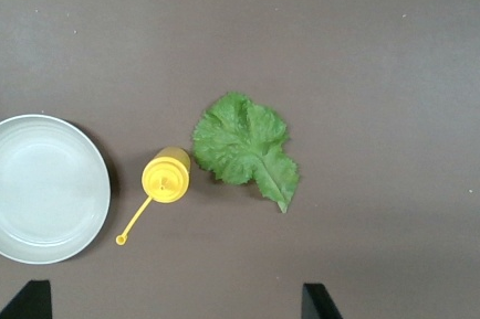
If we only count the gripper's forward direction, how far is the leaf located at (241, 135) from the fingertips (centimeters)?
40.0 centimeters
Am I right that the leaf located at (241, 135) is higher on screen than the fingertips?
yes
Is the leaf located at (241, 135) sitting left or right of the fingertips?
right
